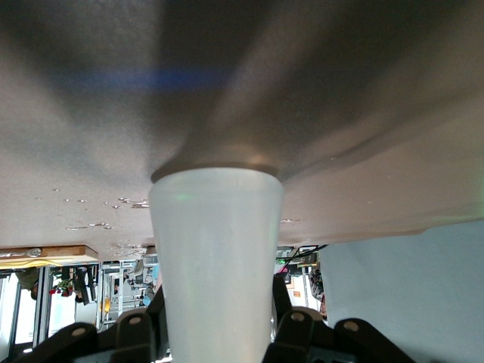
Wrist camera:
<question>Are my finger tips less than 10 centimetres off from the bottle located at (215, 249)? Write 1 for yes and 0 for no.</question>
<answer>1</answer>
